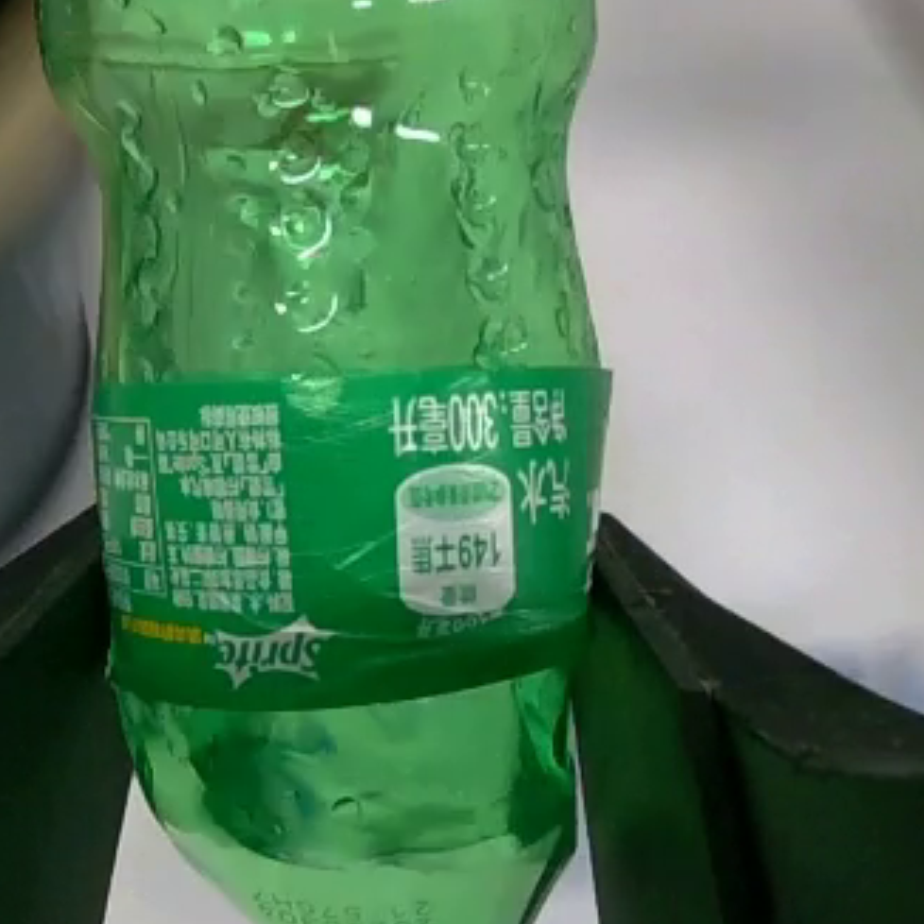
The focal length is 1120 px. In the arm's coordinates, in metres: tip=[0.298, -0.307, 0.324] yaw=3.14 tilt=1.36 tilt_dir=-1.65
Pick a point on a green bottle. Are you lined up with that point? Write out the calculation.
Green bottle: at (321, 196)
Where the gripper would land if lowered vertically: (360, 528)
Gap right in the picture: about -0.019 m
Gap up in the picture: about 0.015 m
Picture right, in the arm's axes = (cos(yaw), sin(yaw)) = (cos(3.14), sin(3.14)) = (-1.000, 0.002)
Picture up, in the arm's axes = (-sin(yaw), cos(yaw)) = (-0.002, -1.000)
Move = gap right * picture right + gap up * picture up = -0.019 * (-1.000, 0.002) + 0.015 * (-0.002, -1.000) = (0.019, -0.015) m
New position = tip + move = (0.298, -0.307) + (0.019, -0.015) = (0.317, -0.322) m
Distance to move = sqrt(0.019^2 + (-0.015)^2) = 0.024 m
Lined up (within 0.02 m)? 0.024 >= 0.02, so no
